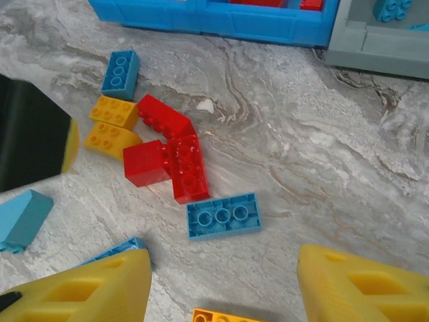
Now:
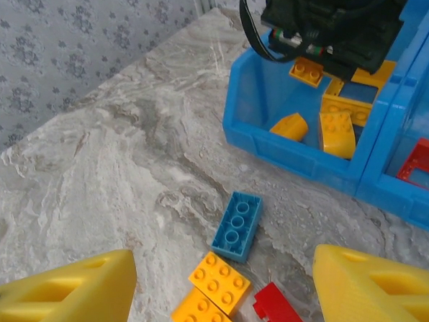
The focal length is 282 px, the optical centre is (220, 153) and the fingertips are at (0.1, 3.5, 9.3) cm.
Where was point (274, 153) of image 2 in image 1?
[136, 13]
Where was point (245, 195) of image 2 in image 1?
[122, 52]
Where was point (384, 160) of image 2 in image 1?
out of view
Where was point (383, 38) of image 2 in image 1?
out of view
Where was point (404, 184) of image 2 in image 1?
[225, 5]
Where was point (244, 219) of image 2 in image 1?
[124, 68]
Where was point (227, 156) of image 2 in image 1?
[105, 36]
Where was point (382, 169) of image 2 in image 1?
out of view
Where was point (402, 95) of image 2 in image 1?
out of view
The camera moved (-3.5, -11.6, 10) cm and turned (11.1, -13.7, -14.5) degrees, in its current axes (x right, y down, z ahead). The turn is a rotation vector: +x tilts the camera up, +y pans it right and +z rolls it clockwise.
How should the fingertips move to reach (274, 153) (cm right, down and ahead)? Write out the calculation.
Match in image 1: (136, 13)
Lens distortion: small
With the camera's turn undone = (136, 13) rotated by (-11.1, 13.7, 14.5) degrees = (236, 72)
Disparity in y = 72 − 153 = -81 px
Pixels from centre = 72 − 153 = -81 px
Depth = (focal length × move down − pixels from centre × move ahead) ÷ disparity = (282 × (-11.6) − (-81) × 10) ÷ (-81) = (-3271.2 − (-810)) ÷ (-81) = -2461.2 ÷ (-81) = 30.4 cm
Right of the camera = (x − centre x) × depth ÷ focal length = (274 − 220) × 30.4 ÷ 282 = 5.8 cm
Down from the camera = (y − centre y) × depth ÷ focal length = (153 − 153) × 30.4 ÷ 282 = 0.0 cm
Offset = (right, down, depth) − fingertips = (5.8, 0.0, 30.4) − (0.1, 3.5, 9.3) = (5.7, -3.5, 21.1) cm
If I closed now, would that point be between the fingertips? no
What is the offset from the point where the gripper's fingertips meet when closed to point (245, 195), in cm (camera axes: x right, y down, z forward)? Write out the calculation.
Match in image 1: (122, 52)
Lens distortion: small
With the camera's turn undone = (122, 52) rotated by (-11.1, 13.7, 14.5) degrees = (214, 102)
Disparity in y = 102 − 195 = -93 px
Pixels from centre = 102 − 153 = -51 px
Depth = (focal length × move down − pixels from centre × move ahead) ÷ disparity = (282 × (-11.6) − (-51) × 10) ÷ (-93) = (-3271.2 − (-510)) ÷ (-93) = -2761.2 ÷ (-93) = 29.7 cm
Right of the camera = (x − centre x) × depth ÷ focal length = (245 − 220) × 29.7 ÷ 282 = 2.6 cm
Down from the camera = (y − centre y) × depth ÷ focal length = (195 − 153) × 29.7 ÷ 282 = 4.4 cm
Offset = (right, down, depth) − fingertips = (2.6, 4.4, 29.7) − (0.1, 3.5, 9.3) = (2.5, 0.9, 20.4) cm
If I closed now, would that point be between the fingertips? no
